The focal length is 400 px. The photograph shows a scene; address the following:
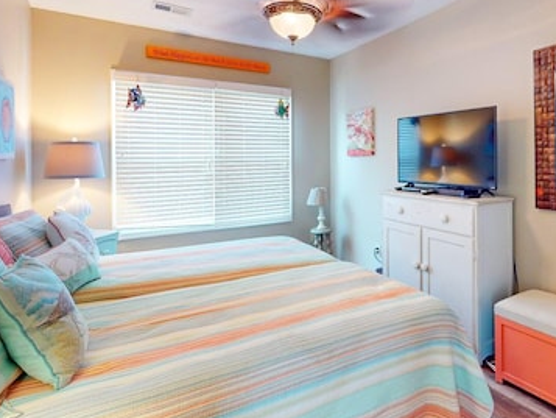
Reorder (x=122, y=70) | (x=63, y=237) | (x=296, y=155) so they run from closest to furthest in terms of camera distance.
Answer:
(x=63, y=237) < (x=122, y=70) < (x=296, y=155)

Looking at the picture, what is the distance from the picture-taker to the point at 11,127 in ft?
9.66

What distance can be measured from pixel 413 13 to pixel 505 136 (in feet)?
4.46

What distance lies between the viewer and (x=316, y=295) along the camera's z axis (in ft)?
6.43

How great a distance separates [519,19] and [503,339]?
2079 millimetres

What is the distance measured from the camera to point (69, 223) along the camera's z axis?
261cm

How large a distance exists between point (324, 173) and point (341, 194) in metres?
0.34

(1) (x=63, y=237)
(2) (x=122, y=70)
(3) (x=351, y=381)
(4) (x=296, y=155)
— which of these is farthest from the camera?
(4) (x=296, y=155)

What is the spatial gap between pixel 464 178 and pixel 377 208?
1.36 metres

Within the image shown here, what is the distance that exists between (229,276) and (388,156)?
2.18 meters

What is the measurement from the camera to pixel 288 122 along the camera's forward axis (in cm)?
459

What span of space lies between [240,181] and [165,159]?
77 centimetres

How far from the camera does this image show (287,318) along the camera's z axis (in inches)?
67.6

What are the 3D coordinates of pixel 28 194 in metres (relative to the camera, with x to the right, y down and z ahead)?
(-2.00, -0.12, 3.69)

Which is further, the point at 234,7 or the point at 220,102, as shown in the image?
the point at 220,102

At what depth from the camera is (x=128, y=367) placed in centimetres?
143

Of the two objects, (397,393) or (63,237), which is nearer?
(397,393)

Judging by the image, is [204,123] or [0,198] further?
[204,123]

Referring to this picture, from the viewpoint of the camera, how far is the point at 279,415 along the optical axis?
1.40m

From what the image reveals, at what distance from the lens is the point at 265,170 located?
4.54 metres

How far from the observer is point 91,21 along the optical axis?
3795mm

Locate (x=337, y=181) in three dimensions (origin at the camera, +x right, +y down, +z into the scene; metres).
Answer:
(0.73, -0.32, 4.74)

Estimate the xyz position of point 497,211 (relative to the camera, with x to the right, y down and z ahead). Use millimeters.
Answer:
(1474, 16, 2503)
